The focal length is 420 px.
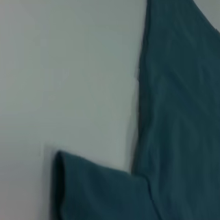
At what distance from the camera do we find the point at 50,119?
24.2cm

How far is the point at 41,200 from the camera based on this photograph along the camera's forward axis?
0.21 m

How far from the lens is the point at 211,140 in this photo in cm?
44.3

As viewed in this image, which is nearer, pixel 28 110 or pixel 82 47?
pixel 28 110

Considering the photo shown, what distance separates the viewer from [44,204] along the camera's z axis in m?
0.21

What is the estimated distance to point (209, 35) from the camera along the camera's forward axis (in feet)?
2.02

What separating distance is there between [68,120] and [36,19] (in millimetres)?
74

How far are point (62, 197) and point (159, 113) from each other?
0.16 meters

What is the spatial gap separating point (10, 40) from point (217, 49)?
0.44 m

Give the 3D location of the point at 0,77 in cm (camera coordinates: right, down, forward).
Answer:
(-5.9, -1.8, 22.2)

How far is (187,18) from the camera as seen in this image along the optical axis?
1.851 feet

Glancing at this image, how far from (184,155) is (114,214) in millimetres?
134

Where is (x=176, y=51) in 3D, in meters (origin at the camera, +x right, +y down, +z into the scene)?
(0.074, -0.065, 0.474)

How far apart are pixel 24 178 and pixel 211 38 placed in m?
0.47

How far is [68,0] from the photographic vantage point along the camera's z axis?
12.82 inches

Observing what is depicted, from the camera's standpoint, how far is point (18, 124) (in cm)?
21.8

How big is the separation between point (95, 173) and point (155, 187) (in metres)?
0.06

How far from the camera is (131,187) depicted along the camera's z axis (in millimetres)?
276

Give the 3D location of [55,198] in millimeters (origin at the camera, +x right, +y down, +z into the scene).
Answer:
(-28, 46, 218)

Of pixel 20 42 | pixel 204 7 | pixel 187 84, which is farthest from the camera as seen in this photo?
pixel 204 7

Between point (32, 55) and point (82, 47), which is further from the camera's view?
point (82, 47)

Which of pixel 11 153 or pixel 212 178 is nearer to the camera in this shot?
pixel 11 153

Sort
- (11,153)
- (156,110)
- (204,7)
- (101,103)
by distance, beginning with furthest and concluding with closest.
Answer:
1. (204,7)
2. (156,110)
3. (101,103)
4. (11,153)
